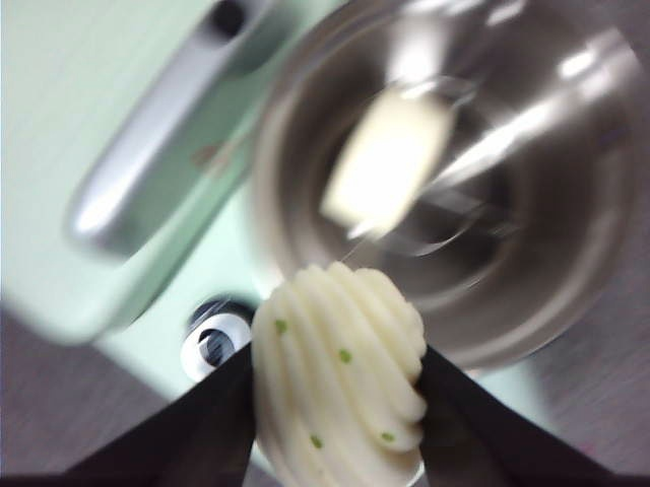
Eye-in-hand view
The surface at (x=157, y=331) sits 26.4cm from the camera.
Looking through the camera, the surface at (x=31, y=348) is about 32.1cm away.
Weighing the surface at (x=136, y=300) against the surface at (x=277, y=320) for camera distance, the nearer is the surface at (x=277, y=320).
distance from the surface at (x=277, y=320) to the pleated bun near (x=340, y=380) is roughly 2.1cm
The distance separating the surface at (x=157, y=331) and the surface at (x=549, y=162) is roughly 22.5cm.
Looking through the camera, the pleated bun near (x=340, y=380) is about 10.0cm away.
